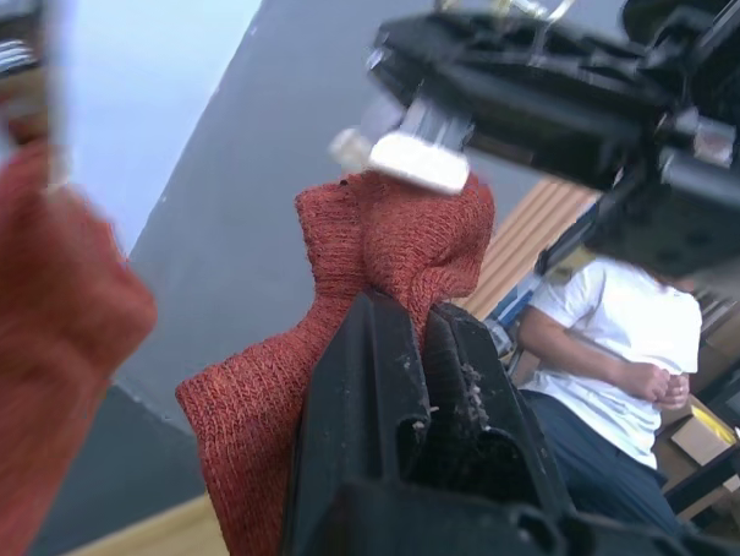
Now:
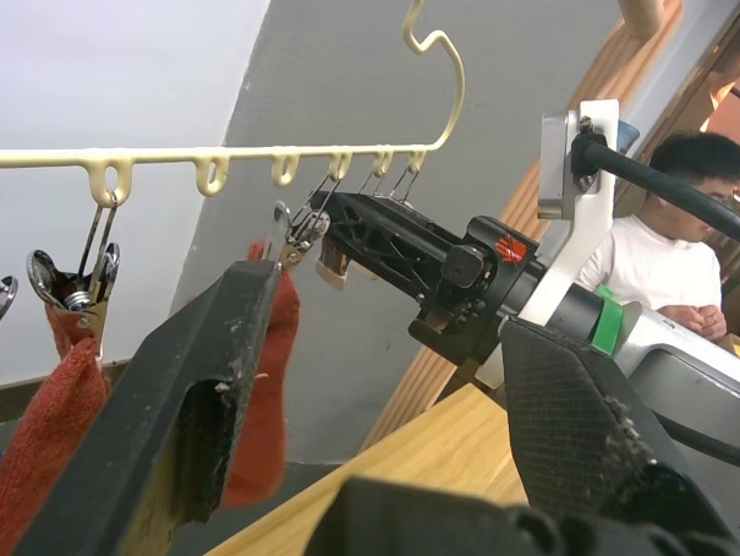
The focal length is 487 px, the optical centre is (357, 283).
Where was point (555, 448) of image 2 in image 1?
on the gripper
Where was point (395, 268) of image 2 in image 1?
moved
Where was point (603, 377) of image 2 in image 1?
on the gripper
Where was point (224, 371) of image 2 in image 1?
on the gripper
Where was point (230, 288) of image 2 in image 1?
on the gripper
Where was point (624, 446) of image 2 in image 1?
on the gripper
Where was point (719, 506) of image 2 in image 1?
on the gripper
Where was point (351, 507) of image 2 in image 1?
on the gripper
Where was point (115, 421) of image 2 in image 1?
on the gripper
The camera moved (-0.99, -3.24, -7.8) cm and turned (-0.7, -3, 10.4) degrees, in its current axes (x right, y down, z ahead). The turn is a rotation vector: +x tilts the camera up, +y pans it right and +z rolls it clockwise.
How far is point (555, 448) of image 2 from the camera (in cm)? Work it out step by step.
Same point in image 1: it moves with the camera, so can't triangulate
Estimated depth ≈ 7.7 cm
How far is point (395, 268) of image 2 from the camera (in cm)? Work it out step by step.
Same point in image 1: it moved, so can't triangulate
Estimated depth ≈ 17.9 cm
